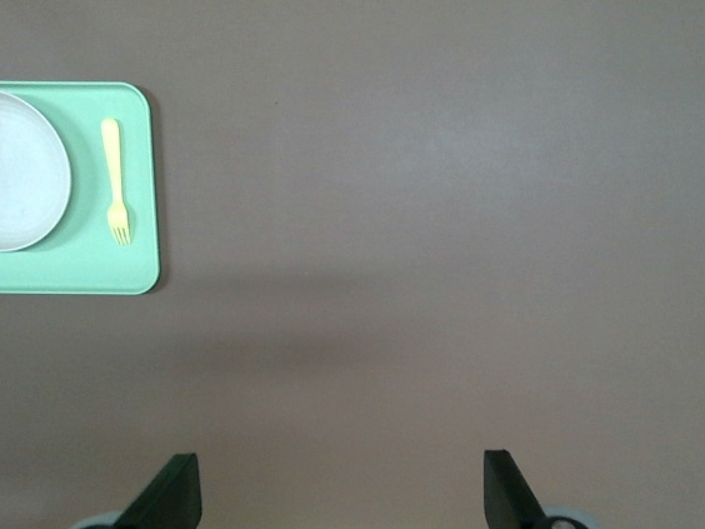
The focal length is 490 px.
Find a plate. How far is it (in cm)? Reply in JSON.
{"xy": [23, 169], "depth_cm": 61.5}
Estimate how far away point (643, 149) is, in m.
0.595
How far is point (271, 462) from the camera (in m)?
0.681
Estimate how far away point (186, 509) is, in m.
0.138
